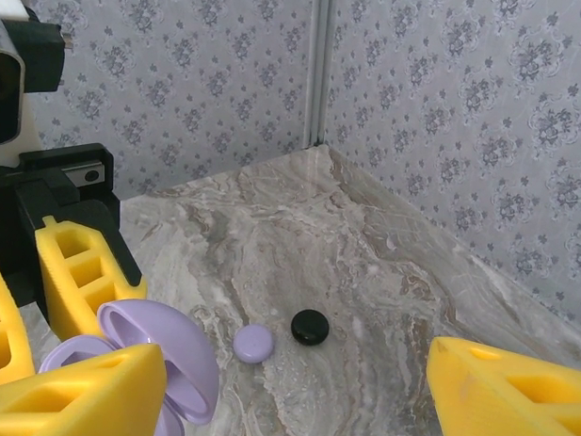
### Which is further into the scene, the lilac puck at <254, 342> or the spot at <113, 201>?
the lilac puck at <254, 342>

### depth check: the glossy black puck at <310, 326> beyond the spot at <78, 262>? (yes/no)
yes

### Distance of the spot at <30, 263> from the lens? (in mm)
about 149 mm

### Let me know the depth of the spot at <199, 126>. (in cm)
about 76.2 cm

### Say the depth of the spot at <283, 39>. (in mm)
about 751 mm

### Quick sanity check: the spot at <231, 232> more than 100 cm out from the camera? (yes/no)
no

